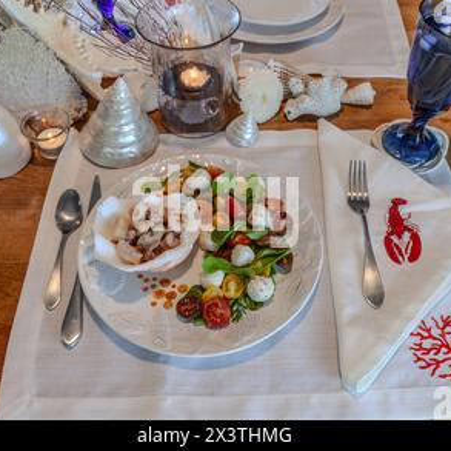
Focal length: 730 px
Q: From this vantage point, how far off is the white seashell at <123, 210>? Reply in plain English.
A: Roughly 84.7 cm.
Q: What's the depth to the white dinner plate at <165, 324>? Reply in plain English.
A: 77.7 cm, roughly.
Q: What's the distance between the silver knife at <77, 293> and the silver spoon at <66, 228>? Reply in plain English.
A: Close to 9.6 cm.
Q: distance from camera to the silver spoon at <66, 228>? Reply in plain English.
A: 86.3 cm.
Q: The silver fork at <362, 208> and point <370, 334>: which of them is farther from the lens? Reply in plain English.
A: It's the silver fork at <362, 208>.
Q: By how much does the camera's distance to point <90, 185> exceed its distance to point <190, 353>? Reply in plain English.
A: Approximately 17.9 cm.
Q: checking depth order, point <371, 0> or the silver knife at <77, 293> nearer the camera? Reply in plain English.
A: It looks like the silver knife at <77, 293> is nearer.
